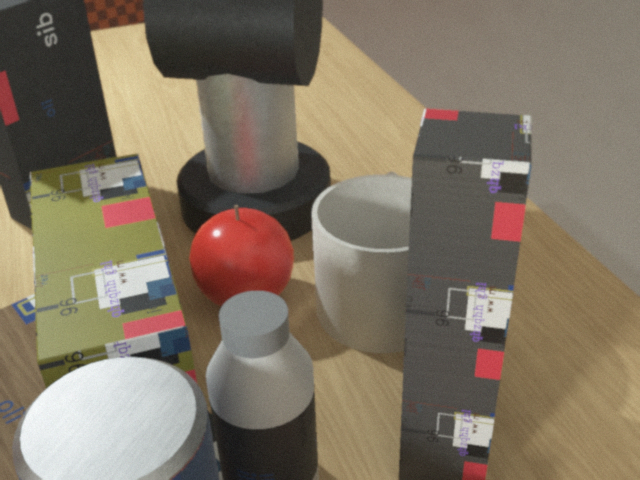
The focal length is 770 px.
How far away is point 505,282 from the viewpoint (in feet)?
1.021

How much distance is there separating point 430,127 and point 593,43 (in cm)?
265.1

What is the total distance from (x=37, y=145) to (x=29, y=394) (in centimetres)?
20.0

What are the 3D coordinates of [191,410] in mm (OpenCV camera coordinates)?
(-50, 66, 297)

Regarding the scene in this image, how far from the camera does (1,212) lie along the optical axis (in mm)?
623

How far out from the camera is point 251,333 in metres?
0.324

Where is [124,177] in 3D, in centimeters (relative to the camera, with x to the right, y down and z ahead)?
(-13.5, -4.3, 52.9)

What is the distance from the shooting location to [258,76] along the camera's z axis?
512mm

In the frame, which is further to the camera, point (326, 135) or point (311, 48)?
point (326, 135)

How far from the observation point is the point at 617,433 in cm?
42.0

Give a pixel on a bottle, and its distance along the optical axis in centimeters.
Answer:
(262, 393), 33.4 centimeters

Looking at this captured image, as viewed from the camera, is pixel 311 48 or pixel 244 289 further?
pixel 311 48

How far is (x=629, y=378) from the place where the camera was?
0.453 metres

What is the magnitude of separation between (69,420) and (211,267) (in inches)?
7.61

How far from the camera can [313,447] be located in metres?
0.374

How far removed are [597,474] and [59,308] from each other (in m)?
0.298

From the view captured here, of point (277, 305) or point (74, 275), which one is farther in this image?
point (74, 275)

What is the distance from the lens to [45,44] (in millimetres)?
545
